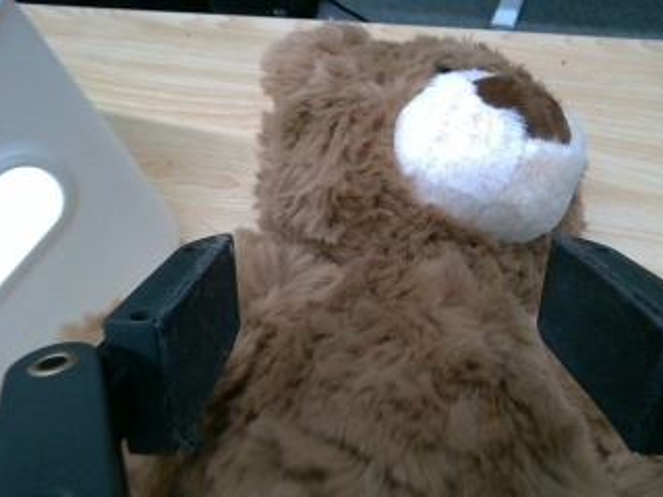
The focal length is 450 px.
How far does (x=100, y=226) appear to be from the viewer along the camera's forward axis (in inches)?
7.68

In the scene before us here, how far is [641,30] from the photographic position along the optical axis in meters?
1.235

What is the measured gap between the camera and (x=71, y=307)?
7.61 inches

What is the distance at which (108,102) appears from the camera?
0.365m

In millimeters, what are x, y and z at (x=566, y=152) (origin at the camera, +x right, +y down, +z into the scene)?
(69, -28, 128)

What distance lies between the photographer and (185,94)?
13.88 inches

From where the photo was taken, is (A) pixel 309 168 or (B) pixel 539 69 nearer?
(A) pixel 309 168

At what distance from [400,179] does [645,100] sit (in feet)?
0.746

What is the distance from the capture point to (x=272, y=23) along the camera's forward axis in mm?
386

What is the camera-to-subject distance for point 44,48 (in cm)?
16.3

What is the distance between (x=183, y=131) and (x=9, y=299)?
0.192 metres

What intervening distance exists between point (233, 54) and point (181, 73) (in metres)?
0.044

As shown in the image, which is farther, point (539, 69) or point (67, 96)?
point (539, 69)

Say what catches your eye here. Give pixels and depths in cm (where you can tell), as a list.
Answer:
- teddy bear (402, 311)
- white bin (7, 208): 15.9 cm

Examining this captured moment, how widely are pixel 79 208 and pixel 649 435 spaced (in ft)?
0.639

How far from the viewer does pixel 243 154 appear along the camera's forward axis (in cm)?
30.4

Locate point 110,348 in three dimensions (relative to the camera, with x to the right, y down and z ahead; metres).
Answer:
(-0.033, 0.015, 0.070)

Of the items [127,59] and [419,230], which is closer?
[419,230]
